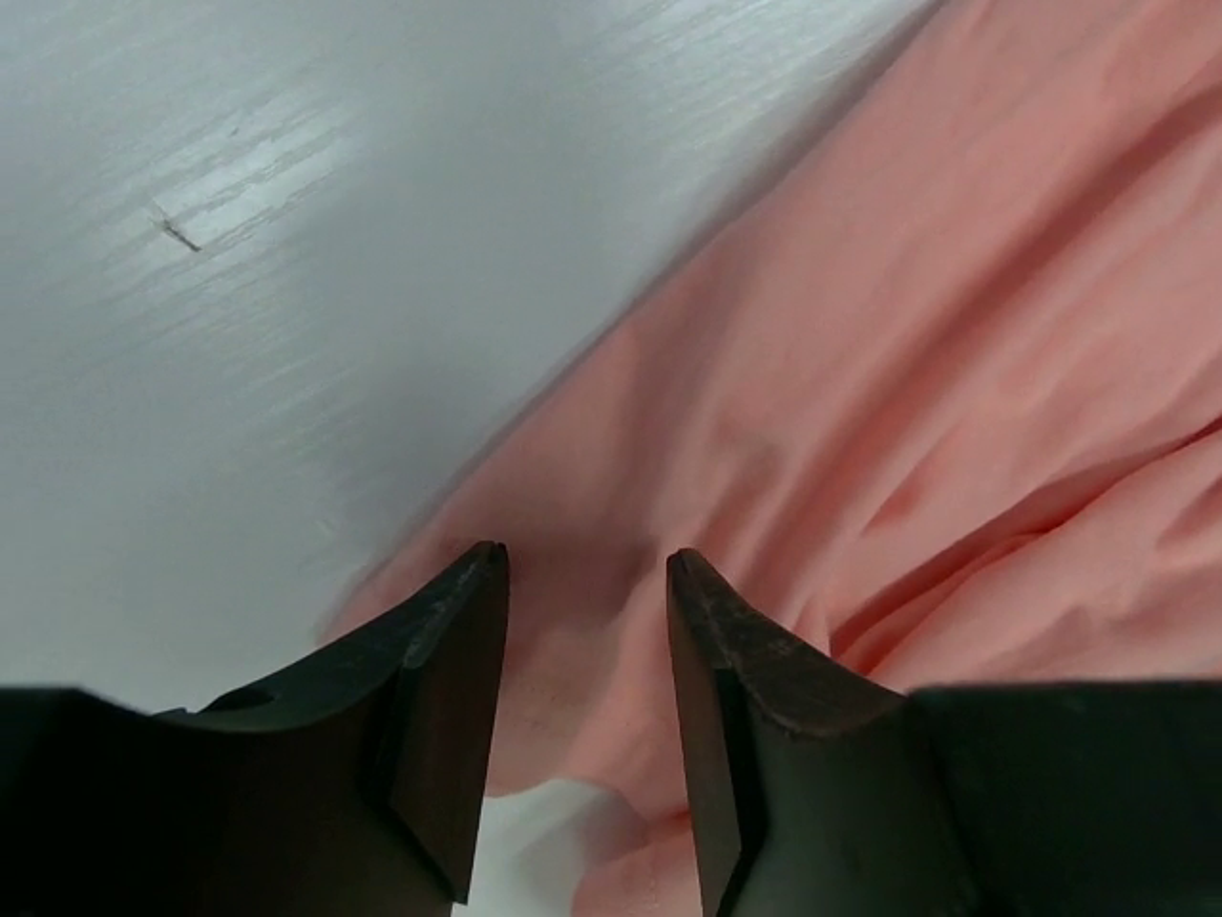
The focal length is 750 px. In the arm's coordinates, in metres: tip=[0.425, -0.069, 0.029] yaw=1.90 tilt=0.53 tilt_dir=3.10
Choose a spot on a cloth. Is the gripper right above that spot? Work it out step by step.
Cloth: pixel (923, 400)
Where the gripper would land: (577, 524)
Error right in the picture ~ 0.075 m
Error up in the picture ~ 0.024 m
Picture right, in the arm's axes = (cos(yaw), sin(yaw)) = (cos(1.90), sin(1.90)) = (-0.323, 0.946)
Picture up, in the arm's axes = (-sin(yaw), cos(yaw)) = (-0.946, -0.323)
Move = error right * picture right + error up * picture up = 0.075 * (-0.323, 0.946) + 0.024 * (-0.946, -0.323) = (-0.047, 0.063) m
Target = tip + move = (0.425, -0.069) + (-0.047, 0.063) = (0.378, -0.006) m
Length of the move = sqrt((-0.047)**2 + 0.063**2) = 0.079 m
Lined up (within 0.02 m)? 0.079 >= 0.02, so no
